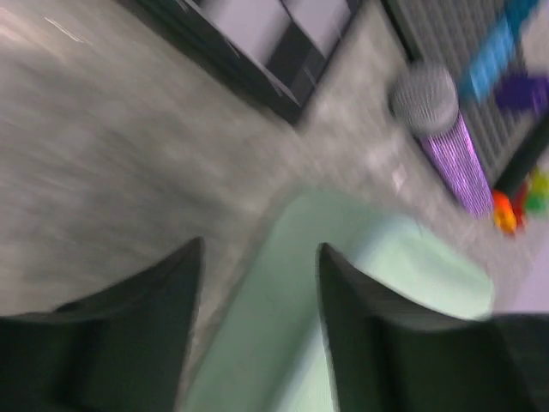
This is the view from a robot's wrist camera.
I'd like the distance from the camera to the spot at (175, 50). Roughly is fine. ~18 centimeters.
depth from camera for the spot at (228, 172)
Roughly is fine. ~23 centimeters.
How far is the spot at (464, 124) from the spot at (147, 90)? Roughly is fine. ~27 centimeters.
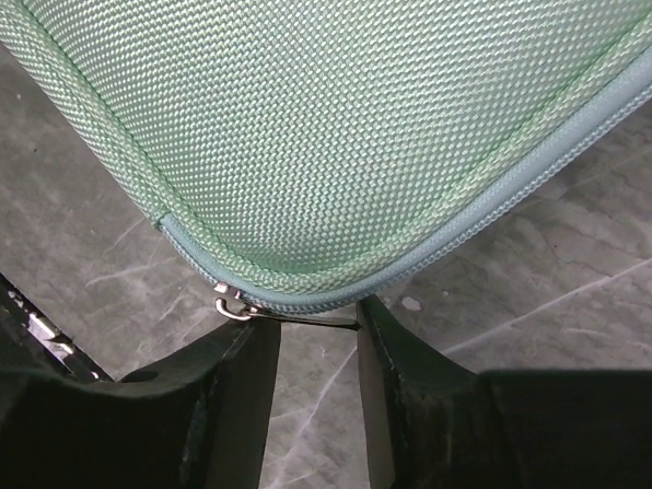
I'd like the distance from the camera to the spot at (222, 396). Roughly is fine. ~7 centimeters.
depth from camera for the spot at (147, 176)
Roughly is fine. ~11 centimeters.
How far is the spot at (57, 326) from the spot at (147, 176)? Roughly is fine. ~16 centimeters.
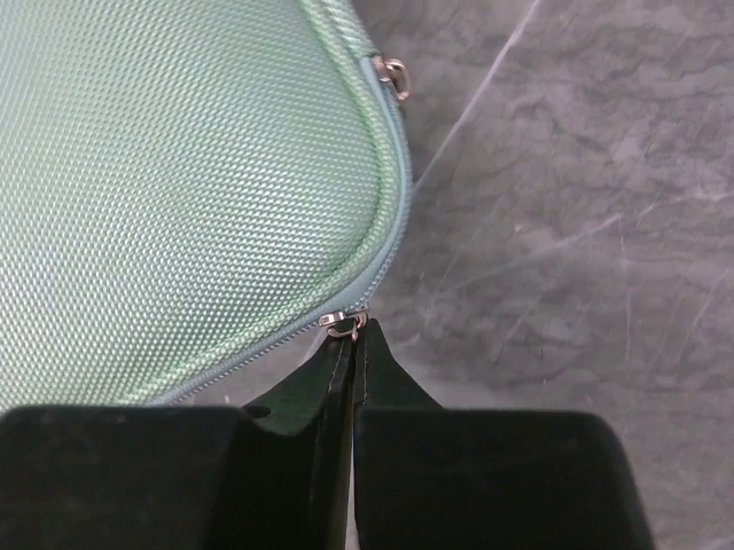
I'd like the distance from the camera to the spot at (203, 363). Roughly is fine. ~12 centimeters.
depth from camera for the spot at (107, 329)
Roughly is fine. ~12 centimeters.
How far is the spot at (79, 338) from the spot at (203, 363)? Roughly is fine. ~3 centimeters.
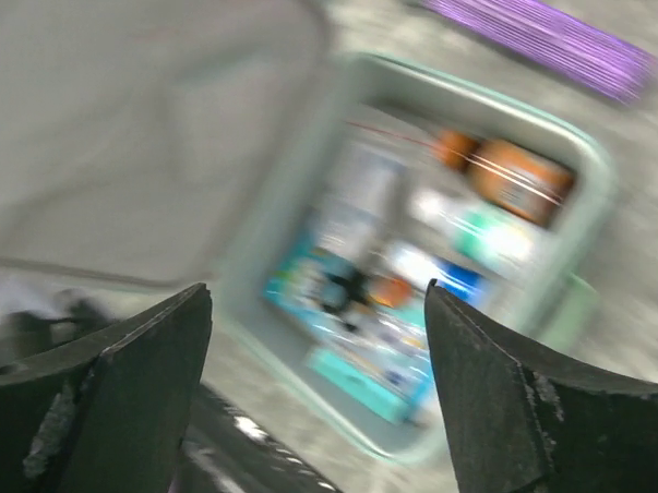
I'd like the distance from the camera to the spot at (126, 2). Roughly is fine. ~21 centimeters.
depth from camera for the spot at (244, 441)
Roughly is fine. ~44 centimeters.
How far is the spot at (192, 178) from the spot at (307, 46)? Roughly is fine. ~12 centimeters.
